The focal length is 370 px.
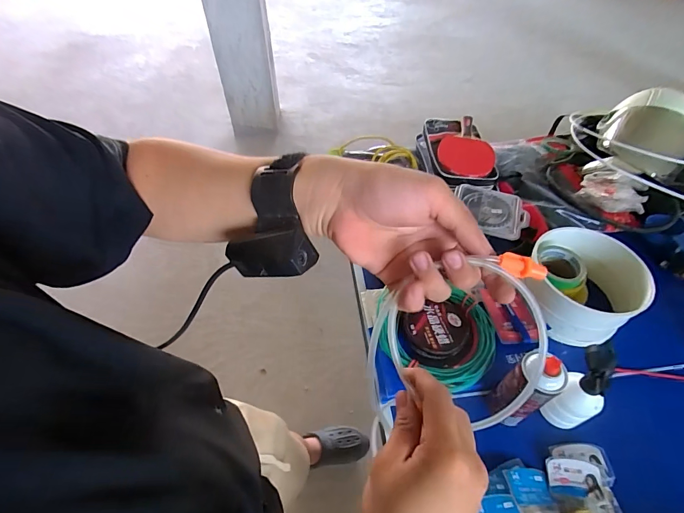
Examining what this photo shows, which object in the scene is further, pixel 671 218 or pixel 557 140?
pixel 557 140

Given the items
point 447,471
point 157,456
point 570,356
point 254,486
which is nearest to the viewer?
point 447,471

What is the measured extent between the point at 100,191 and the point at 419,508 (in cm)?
33.0

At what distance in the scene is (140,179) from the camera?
1.047 ft

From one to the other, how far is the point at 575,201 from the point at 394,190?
87.0cm

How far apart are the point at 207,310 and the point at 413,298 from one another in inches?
58.30

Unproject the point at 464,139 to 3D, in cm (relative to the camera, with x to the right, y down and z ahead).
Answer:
(34.1, -32.6, 101.9)

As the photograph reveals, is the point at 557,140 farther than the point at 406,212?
Yes

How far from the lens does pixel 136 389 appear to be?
0.992ft

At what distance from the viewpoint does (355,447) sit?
1.222 metres

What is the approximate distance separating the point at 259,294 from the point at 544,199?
3.786 feet

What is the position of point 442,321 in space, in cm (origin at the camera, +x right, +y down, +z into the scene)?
(19.3, 12.5, 70.0)

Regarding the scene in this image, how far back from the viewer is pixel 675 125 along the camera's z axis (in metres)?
0.892

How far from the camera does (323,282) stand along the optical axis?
161.8 centimetres

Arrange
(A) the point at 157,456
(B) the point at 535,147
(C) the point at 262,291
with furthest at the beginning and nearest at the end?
(C) the point at 262,291
(B) the point at 535,147
(A) the point at 157,456

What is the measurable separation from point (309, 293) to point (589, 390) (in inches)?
47.04

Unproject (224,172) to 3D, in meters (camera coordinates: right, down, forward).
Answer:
(-0.099, -0.071, 0.309)

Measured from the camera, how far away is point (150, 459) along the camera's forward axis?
0.264 m

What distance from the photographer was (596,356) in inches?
21.49

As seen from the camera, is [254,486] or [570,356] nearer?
[254,486]

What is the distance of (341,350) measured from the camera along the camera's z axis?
1537mm

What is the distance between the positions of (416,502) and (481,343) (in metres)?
0.509

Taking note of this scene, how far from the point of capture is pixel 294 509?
1198mm
